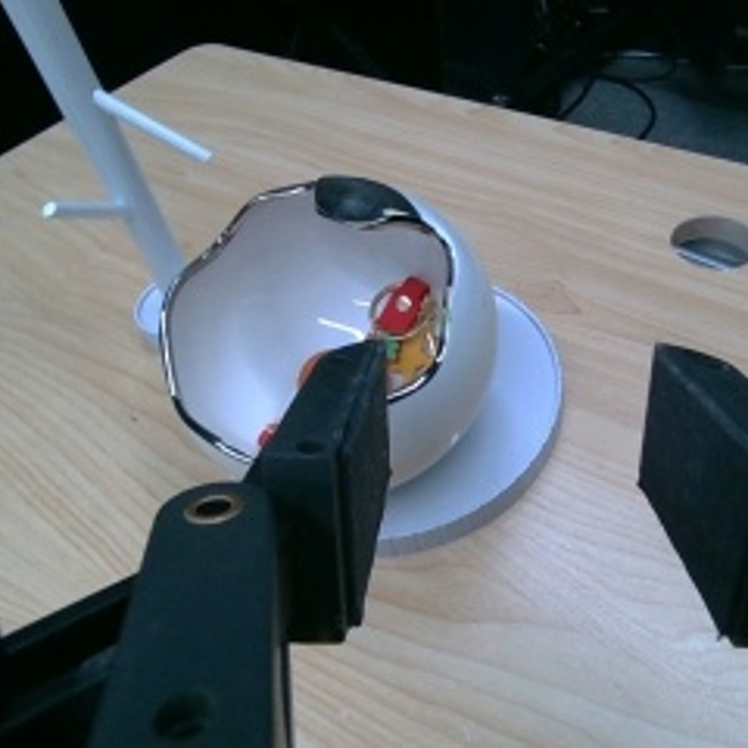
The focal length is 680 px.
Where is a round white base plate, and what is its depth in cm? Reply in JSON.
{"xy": [444, 506], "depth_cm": 28.4}
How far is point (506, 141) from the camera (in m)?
0.490
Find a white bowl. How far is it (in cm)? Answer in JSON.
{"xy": [335, 244], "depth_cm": 31.6}
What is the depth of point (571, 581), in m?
0.272
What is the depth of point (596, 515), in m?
0.290
